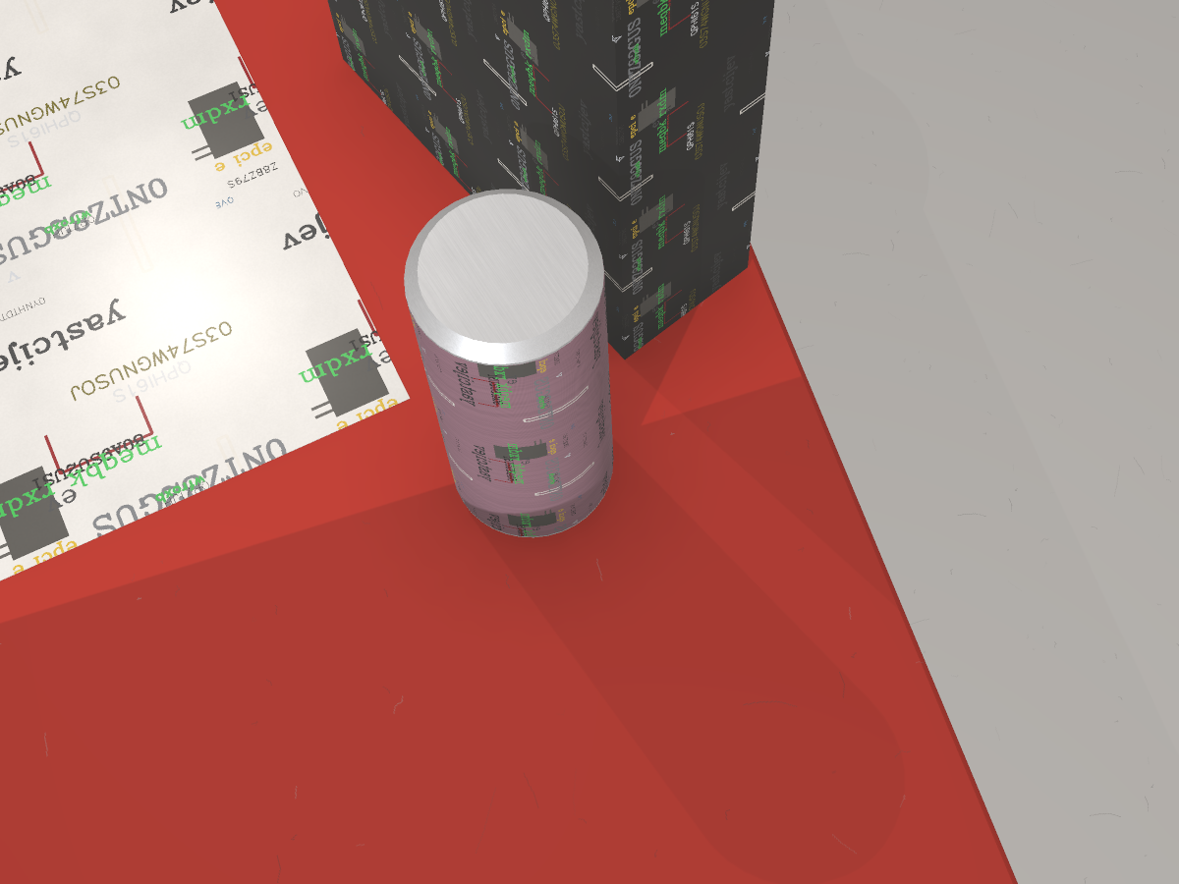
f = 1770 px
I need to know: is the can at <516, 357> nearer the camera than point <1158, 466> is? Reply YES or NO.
YES
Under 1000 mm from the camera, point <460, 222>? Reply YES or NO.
YES
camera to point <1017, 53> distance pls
That's 1683 mm.
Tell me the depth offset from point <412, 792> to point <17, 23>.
Point <17, 23> is 123 mm farther back.
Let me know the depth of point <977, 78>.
The camera is 1674 mm from point <977, 78>.
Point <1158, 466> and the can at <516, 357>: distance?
Estimated: 1166 mm.
